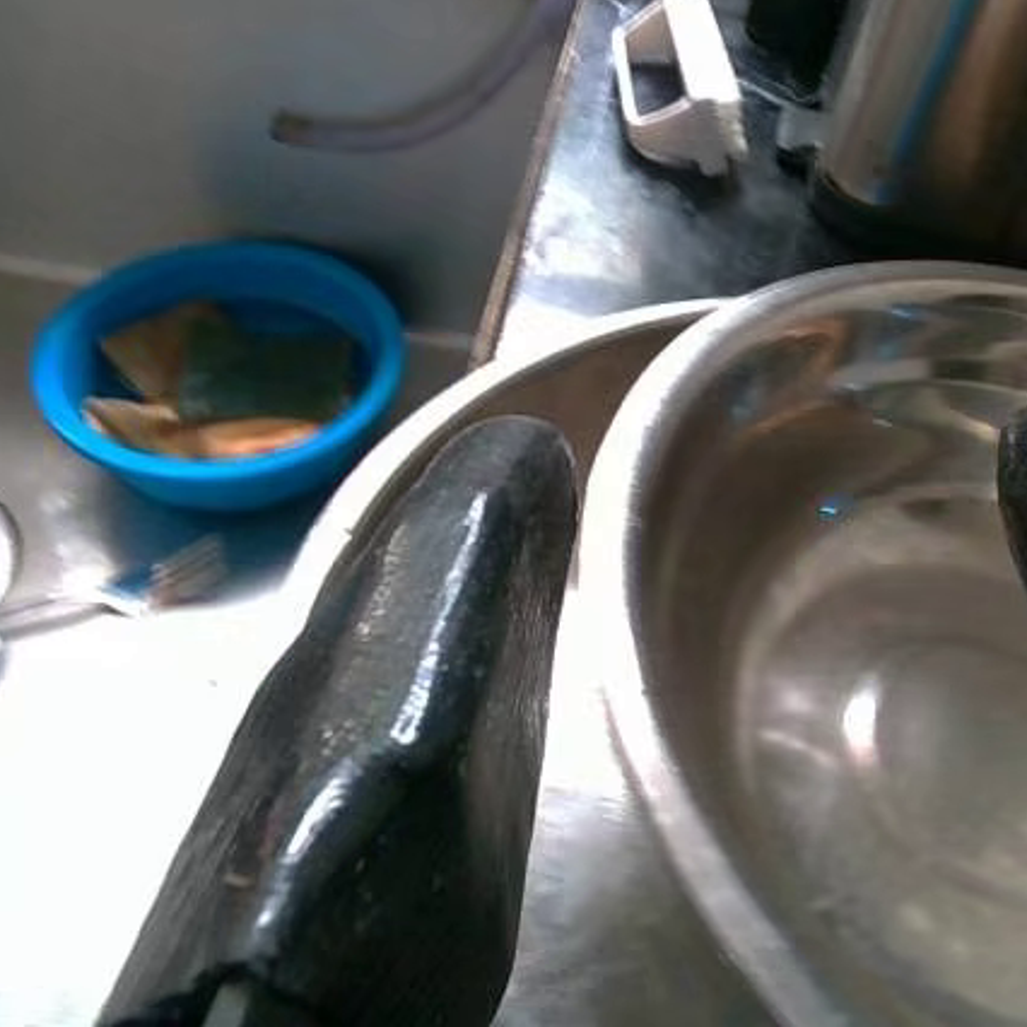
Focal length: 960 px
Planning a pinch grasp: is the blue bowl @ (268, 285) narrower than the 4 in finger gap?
no
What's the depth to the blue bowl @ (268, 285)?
19.0 in
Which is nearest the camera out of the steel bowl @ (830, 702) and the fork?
the steel bowl
